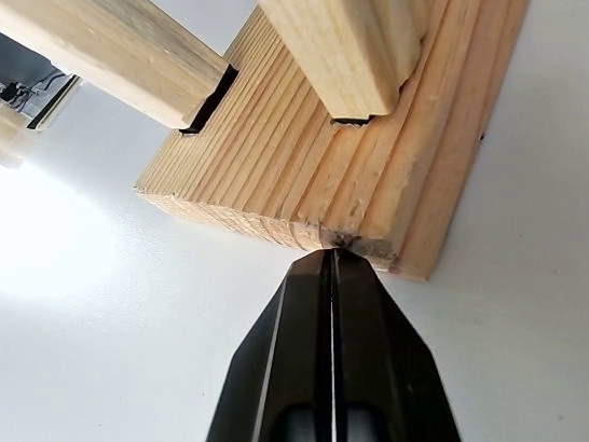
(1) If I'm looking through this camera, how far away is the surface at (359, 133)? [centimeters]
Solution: 9.8 centimeters
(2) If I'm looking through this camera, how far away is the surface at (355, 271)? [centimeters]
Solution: 7.7 centimeters
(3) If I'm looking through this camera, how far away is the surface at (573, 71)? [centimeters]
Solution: 9.8 centimeters
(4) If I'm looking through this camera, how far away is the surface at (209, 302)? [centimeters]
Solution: 13.6 centimeters
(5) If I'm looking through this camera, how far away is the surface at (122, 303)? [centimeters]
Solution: 17.2 centimeters
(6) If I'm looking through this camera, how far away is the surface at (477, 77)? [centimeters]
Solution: 10.1 centimeters
